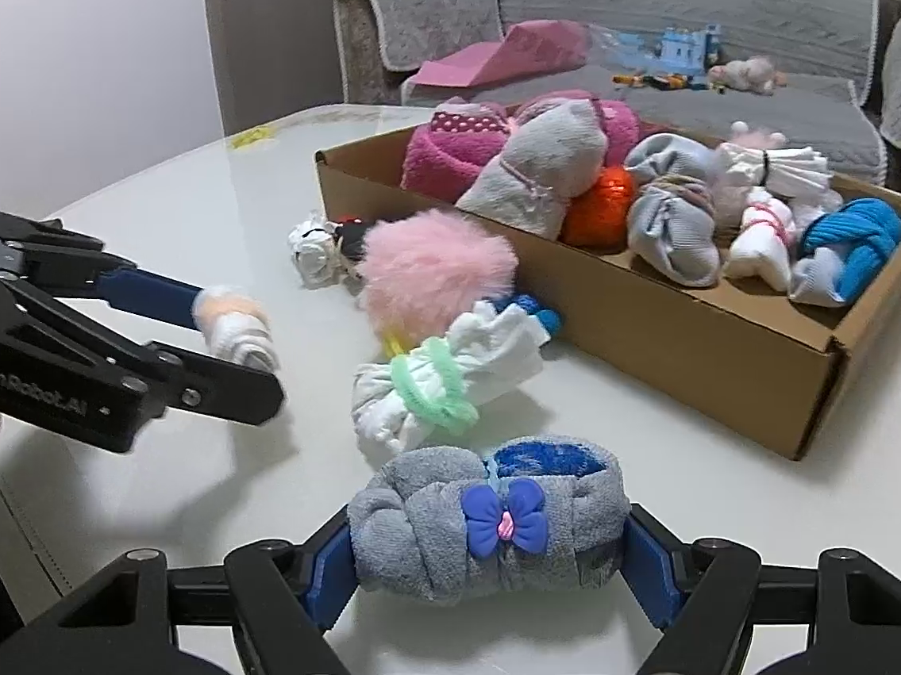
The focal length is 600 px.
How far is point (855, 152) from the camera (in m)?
0.900
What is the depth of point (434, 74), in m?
1.307
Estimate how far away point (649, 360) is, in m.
0.216
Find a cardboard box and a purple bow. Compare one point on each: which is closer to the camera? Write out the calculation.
Cardboard box: at (763, 365), depth ≈ 17.8 cm
Purple bow: at (494, 522), depth ≈ 11.8 cm
Comparison: 11.8 < 17.8
Answer: purple bow
